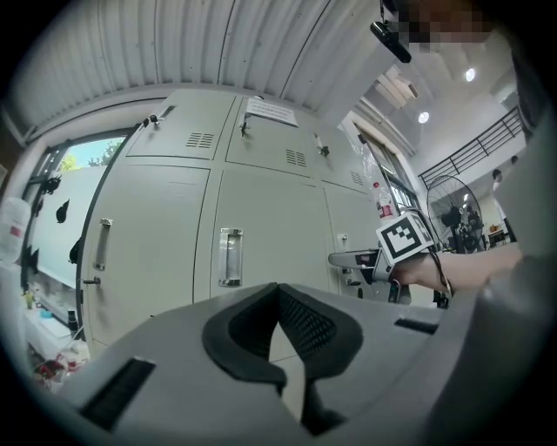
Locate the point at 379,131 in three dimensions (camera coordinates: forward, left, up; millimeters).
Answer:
(3263, -3410, 2976)

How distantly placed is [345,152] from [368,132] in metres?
4.562

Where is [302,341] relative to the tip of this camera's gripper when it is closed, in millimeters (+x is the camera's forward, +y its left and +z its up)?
(-39, -9, -31)

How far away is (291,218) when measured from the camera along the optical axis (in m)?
0.313

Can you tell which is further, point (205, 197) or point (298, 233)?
point (298, 233)

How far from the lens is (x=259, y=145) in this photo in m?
0.364

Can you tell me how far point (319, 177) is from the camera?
1.324ft

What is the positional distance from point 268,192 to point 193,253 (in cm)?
20.9

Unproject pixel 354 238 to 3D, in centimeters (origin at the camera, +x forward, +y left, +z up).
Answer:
(37.0, -23.8, -5.8)

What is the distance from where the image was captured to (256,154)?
1.132ft

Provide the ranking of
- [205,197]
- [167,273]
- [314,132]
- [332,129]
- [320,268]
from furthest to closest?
[332,129] > [314,132] > [320,268] > [205,197] > [167,273]

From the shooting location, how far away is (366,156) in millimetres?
820

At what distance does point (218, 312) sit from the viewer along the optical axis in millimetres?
61

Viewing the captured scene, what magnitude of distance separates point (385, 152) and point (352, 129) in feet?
9.978

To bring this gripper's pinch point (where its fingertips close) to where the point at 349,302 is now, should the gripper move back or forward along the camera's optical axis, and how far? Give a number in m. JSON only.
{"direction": "back", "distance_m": 0.040}

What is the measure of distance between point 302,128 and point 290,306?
0.607 m

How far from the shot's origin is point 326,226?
0.343 meters

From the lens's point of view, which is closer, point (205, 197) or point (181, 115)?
point (205, 197)

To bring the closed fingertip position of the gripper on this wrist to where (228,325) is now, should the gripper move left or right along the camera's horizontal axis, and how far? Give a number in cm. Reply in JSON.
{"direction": "left", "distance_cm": 3.2}

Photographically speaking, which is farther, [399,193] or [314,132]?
[399,193]

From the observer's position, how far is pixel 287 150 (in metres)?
0.397

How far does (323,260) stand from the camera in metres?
0.304

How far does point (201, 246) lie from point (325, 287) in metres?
0.284

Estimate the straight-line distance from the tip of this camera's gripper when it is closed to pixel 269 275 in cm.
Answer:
15.3

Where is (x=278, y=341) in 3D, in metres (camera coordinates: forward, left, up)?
(0.207, -0.003, -0.246)

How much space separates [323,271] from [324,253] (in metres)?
0.045

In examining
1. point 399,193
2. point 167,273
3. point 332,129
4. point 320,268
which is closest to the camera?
point 167,273
